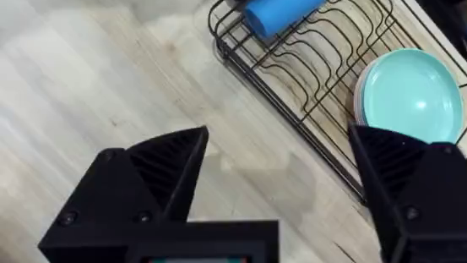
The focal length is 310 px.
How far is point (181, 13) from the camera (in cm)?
45.9
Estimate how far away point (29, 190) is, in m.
0.379
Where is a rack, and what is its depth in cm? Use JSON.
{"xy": [321, 85], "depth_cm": 49.8}
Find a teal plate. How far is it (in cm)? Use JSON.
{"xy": [409, 93], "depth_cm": 48.8}
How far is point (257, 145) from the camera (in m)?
0.459
